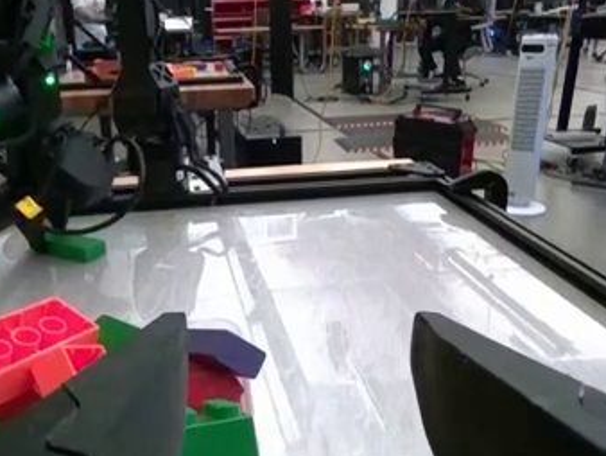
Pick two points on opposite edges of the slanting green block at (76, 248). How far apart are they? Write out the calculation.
Real span: about 6.7 cm
Opposite edges: (43, 248), (104, 248)
Apparent span = 104 - 43 = 61 px
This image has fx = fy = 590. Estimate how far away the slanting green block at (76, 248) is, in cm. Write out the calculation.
Depth = focal length * real span / apparent span = 590 * 6.7 / 61 = 64.8 cm
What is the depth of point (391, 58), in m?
4.459
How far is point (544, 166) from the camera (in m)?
3.614
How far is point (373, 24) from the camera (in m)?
4.404
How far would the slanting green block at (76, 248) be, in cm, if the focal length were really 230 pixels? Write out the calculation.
Depth = focal length * real span / apparent span = 230 * 6.7 / 61 = 25.3 cm
